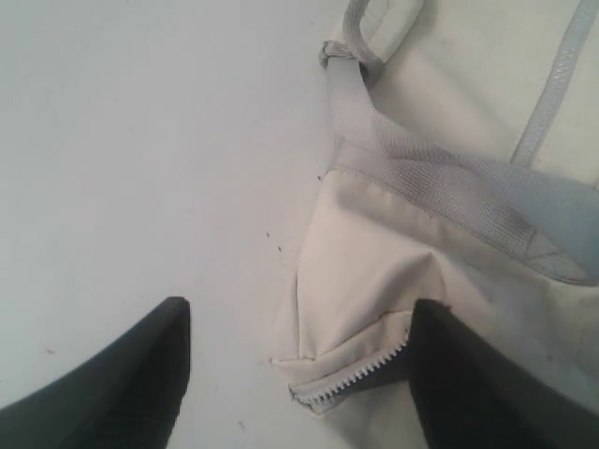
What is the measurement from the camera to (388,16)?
0.890 feet

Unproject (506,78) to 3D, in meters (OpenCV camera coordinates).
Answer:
(0.126, -0.076, 0.280)

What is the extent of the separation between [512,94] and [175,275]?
223 millimetres

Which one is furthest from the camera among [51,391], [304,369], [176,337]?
[304,369]

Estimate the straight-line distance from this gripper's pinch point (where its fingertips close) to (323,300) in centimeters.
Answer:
12.7

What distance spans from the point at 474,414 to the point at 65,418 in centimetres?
6.7

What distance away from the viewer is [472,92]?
273 millimetres

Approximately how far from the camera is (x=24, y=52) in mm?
259

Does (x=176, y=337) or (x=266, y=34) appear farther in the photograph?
(x=266, y=34)

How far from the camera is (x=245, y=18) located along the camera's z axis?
0.276 meters

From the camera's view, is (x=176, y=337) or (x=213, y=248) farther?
(x=213, y=248)

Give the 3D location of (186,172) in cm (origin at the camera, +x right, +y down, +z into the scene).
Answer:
(-6.3, -1.8, 26.0)

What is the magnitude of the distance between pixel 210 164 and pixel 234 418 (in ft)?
0.461

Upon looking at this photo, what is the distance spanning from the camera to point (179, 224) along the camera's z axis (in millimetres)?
255

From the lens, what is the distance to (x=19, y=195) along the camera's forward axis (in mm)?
247

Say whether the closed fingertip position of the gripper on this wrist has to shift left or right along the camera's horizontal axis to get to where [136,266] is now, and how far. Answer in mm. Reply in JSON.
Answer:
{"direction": "left", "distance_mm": 89}

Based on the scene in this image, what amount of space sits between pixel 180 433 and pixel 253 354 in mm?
54

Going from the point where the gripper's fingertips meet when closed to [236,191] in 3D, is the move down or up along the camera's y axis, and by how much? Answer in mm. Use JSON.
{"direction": "up", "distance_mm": 39}

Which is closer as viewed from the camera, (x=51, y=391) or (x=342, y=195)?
(x=51, y=391)

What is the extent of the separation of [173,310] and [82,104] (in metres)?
0.196

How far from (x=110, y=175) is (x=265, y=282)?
0.104 metres

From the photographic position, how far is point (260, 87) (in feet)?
0.901

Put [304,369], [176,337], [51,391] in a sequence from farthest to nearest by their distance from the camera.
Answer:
[304,369], [176,337], [51,391]

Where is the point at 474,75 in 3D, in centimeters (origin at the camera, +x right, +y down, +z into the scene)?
(10.6, -7.7, 27.7)

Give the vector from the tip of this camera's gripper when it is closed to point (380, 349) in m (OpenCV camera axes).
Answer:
(0.040, 0.041, 0.113)

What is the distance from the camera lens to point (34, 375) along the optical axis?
9.15 inches

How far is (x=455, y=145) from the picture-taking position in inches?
10.47
